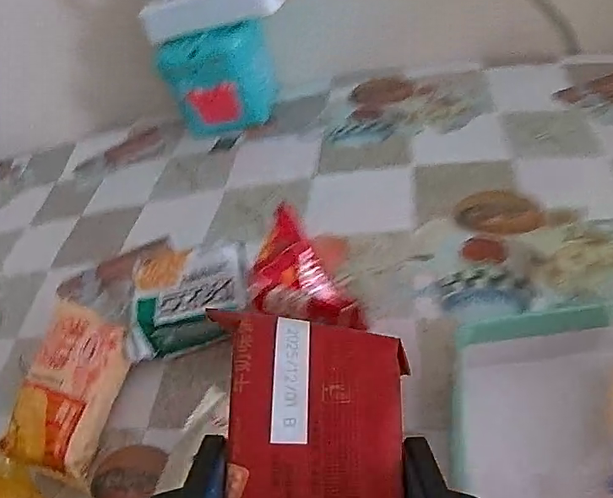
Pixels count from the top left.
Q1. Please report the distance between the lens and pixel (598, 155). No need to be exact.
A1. 304 mm

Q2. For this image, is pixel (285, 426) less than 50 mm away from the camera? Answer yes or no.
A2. No

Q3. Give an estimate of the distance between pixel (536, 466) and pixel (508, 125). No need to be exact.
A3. 249 mm

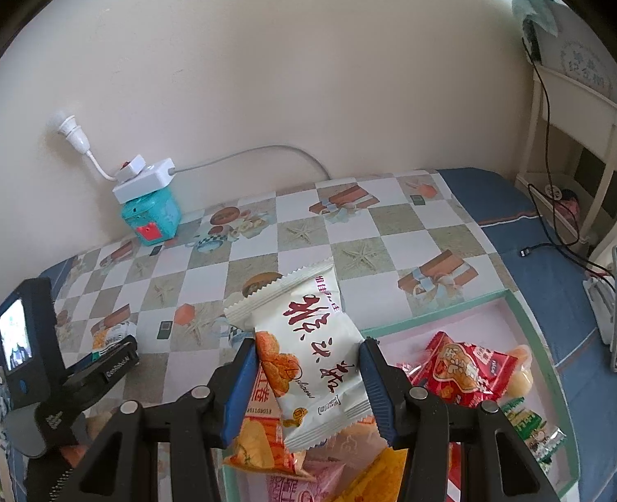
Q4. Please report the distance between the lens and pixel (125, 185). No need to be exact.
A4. 313 mm

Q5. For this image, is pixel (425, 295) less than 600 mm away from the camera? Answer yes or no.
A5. Yes

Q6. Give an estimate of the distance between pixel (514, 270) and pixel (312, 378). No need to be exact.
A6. 302 mm

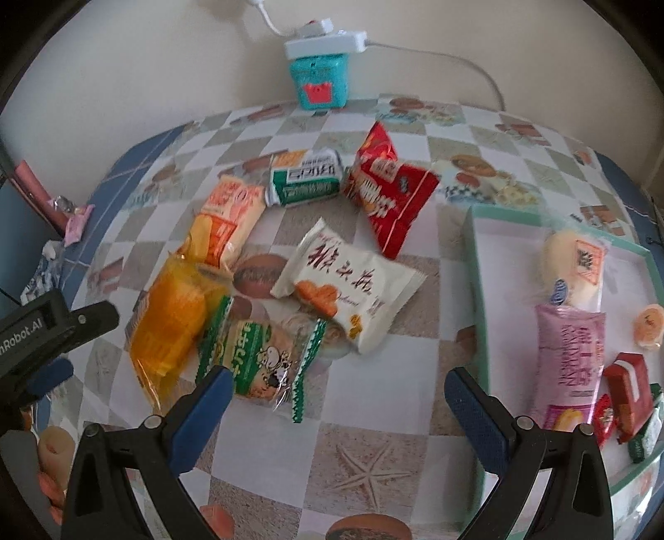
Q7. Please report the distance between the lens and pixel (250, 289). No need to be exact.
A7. 189 mm

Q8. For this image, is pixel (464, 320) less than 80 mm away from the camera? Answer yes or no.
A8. No

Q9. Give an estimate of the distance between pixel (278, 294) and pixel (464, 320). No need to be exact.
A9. 130 mm

